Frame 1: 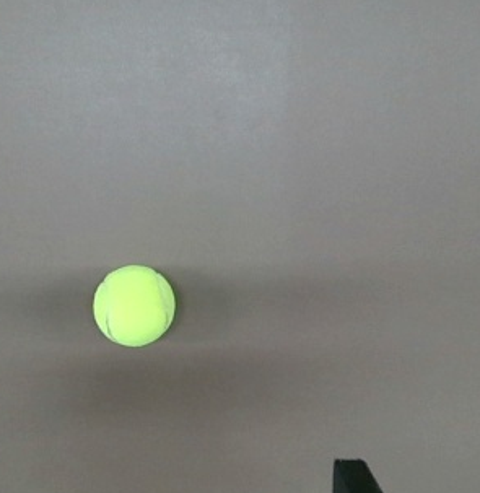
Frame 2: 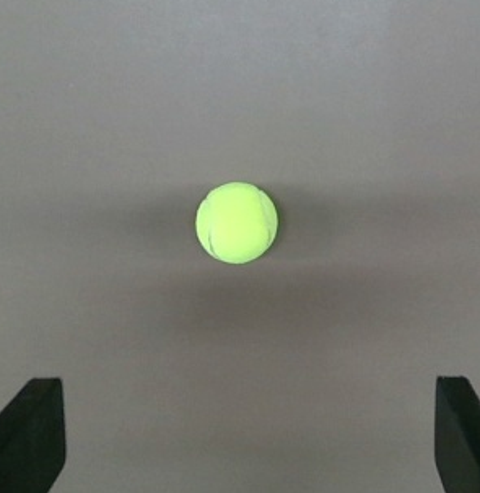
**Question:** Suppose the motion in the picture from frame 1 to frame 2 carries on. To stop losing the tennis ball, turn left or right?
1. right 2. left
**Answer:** 1.

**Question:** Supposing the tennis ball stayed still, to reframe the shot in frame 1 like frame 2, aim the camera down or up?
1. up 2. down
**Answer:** 2.

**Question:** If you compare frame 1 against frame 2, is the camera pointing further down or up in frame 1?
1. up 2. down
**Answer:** 1.

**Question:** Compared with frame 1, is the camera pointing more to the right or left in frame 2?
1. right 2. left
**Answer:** 2.

